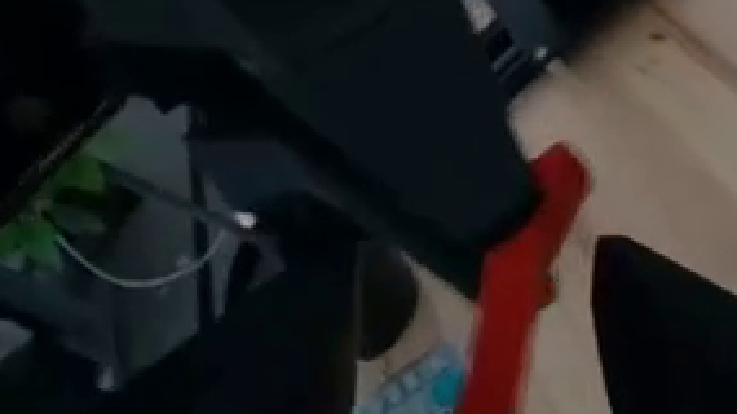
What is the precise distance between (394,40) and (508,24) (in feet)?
1.84

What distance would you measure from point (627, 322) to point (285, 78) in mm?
55

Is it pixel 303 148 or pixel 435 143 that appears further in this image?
pixel 303 148

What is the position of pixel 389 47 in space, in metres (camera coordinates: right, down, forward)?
(0.003, -0.022, 0.112)

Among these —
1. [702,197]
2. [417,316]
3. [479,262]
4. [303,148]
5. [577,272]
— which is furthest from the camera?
[417,316]

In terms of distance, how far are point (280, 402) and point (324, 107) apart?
0.179 feet

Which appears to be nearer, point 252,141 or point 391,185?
point 391,185

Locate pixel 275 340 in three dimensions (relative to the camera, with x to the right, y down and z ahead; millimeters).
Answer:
(-8, 12, 76)

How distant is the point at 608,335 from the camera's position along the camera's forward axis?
3.93 inches

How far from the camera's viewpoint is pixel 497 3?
654 millimetres

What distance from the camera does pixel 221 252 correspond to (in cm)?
275.1

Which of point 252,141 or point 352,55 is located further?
point 252,141

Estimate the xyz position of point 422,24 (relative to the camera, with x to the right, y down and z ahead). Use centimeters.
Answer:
(0.7, -2.5, 11.3)

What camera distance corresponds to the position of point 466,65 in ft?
0.36

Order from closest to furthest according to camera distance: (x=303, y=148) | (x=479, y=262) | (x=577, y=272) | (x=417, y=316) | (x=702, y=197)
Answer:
1. (x=479, y=262)
2. (x=303, y=148)
3. (x=702, y=197)
4. (x=577, y=272)
5. (x=417, y=316)

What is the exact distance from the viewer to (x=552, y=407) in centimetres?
49.0

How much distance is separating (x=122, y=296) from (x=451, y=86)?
314.9 cm

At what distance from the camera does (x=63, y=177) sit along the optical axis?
429 mm

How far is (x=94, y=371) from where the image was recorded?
2.50m

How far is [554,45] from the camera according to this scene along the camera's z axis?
615 mm

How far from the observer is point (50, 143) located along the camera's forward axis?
17.1cm

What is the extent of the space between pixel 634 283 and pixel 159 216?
325.0 cm

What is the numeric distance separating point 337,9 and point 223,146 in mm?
58
